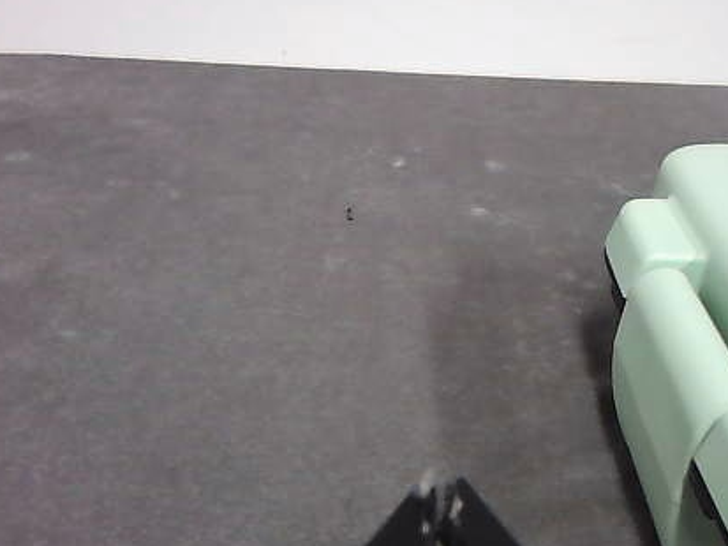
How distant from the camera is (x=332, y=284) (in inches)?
15.51

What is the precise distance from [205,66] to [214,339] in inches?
15.81

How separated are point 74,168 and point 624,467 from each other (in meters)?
0.372

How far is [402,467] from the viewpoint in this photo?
0.286m

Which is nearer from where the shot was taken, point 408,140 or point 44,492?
point 44,492

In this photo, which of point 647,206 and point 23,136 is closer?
point 647,206

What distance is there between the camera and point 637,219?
0.959 feet

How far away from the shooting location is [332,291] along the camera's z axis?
388 millimetres

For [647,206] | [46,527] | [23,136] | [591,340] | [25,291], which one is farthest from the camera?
[23,136]

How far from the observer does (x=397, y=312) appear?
373 millimetres

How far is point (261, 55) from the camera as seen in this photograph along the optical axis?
0.698 metres

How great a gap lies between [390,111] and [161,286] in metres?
0.278

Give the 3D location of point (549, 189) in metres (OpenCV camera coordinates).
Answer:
(0.115, -0.052, 0.493)

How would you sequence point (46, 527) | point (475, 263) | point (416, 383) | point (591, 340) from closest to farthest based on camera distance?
1. point (46, 527)
2. point (416, 383)
3. point (591, 340)
4. point (475, 263)

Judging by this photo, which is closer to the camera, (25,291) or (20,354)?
(20,354)

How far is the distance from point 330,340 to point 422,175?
188mm

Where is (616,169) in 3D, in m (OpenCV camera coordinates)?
(0.167, -0.069, 0.523)

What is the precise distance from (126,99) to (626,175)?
1.196ft

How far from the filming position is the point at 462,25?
67.9 cm

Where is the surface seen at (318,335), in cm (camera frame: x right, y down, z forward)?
(-2.0, 2.8, 35.7)

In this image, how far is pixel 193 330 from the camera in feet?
1.176

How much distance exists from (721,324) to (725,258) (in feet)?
0.080

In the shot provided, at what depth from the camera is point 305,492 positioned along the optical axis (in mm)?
275
